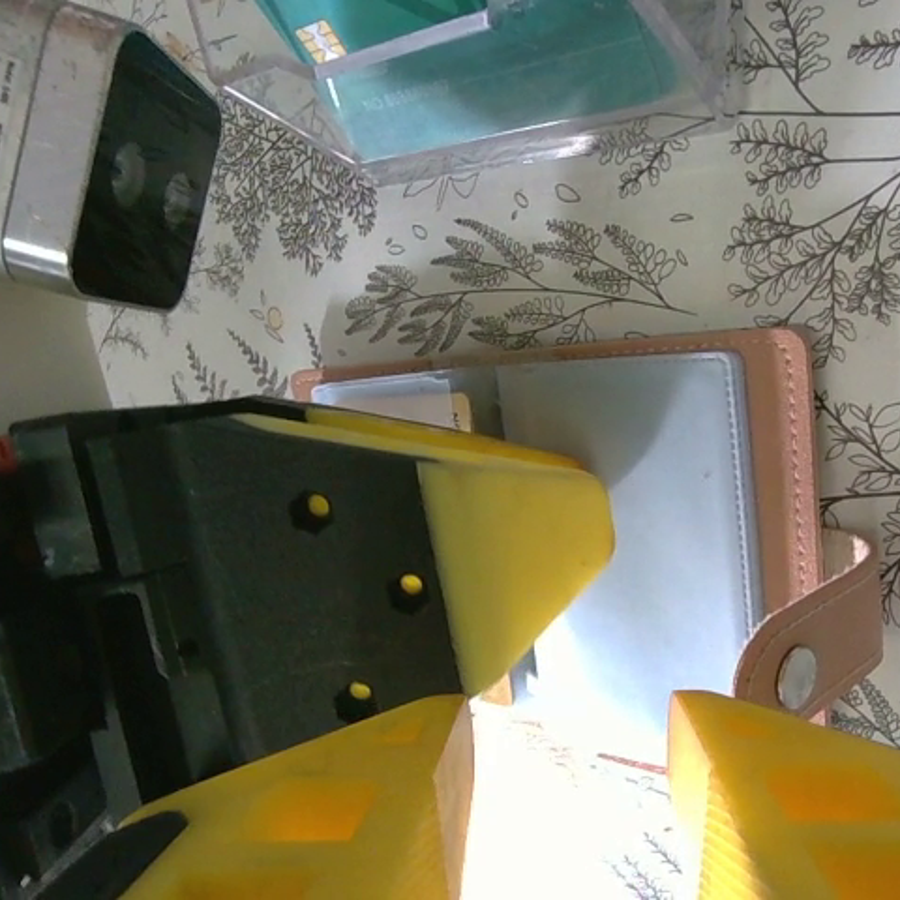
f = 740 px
Query: how far from the card holder at pixel (717, 402) are the gripper tips right now
In centimetres, please.
Result: The gap is 7.5 centimetres.
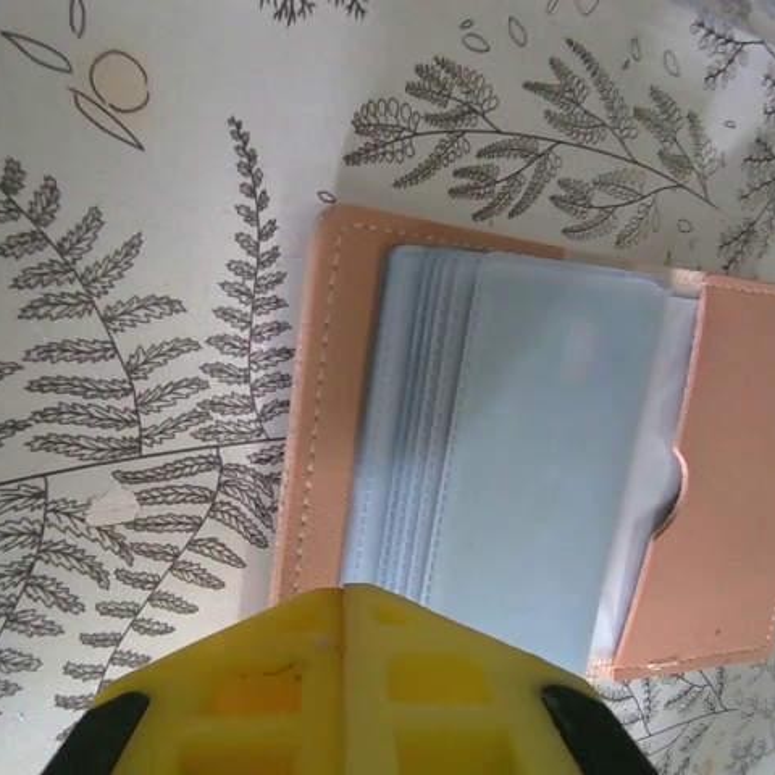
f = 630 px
Query: how far from the tan bifold card holder at pixel (573, 451) are the gripper tips right now
In centimetres, please.
Result: The gap is 5.8 centimetres.
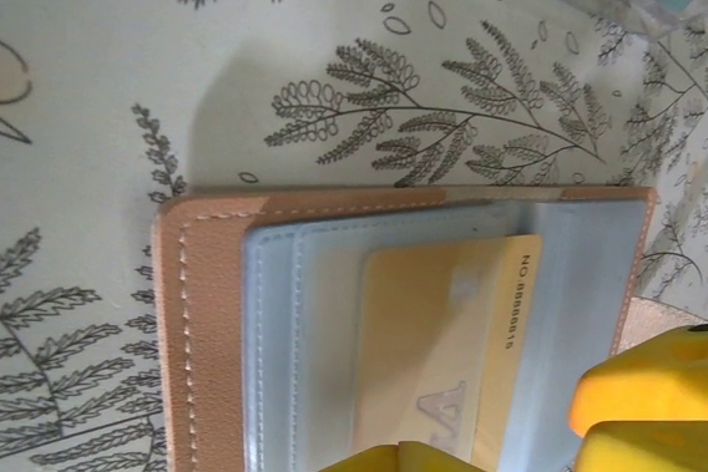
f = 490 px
Query: how far from the tan card at pixel (429, 295) are the gripper tips right now
In centimetres, please.
Result: The gap is 3.6 centimetres.
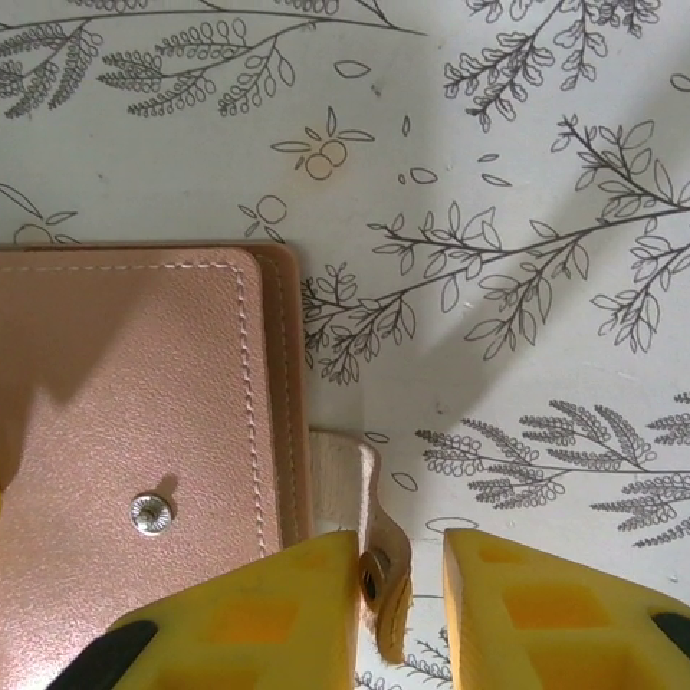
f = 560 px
Query: how far from the small metal snap at pixel (151, 513) are the gripper tips right now
In centimetres, please.
Result: The gap is 5.3 centimetres.
